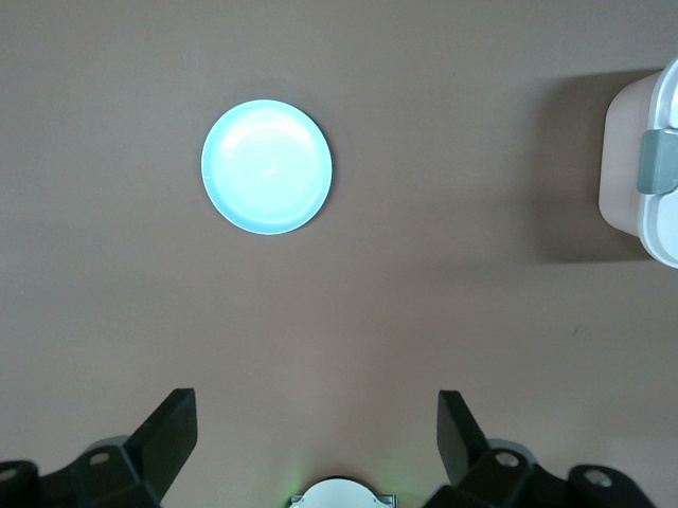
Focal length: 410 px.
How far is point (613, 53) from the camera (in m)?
0.528
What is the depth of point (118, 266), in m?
0.639
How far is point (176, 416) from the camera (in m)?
0.134
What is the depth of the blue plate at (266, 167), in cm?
56.6
